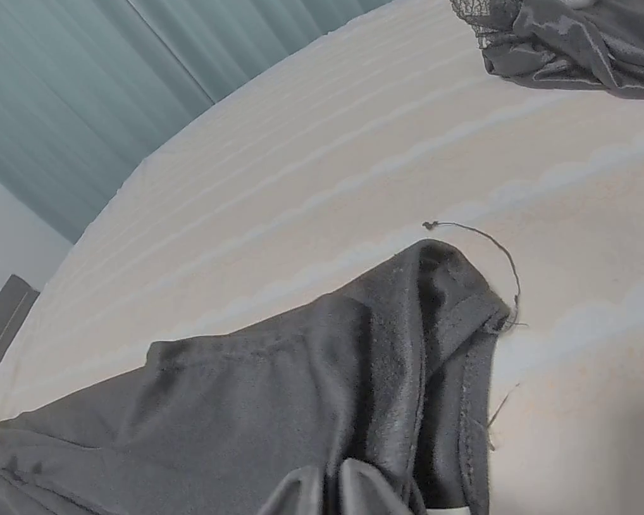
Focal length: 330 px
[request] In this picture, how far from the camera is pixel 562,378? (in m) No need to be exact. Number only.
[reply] 0.09
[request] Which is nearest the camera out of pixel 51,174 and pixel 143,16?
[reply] pixel 143,16
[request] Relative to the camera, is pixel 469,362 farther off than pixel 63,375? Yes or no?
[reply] no
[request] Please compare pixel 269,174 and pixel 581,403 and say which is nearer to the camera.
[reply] pixel 581,403
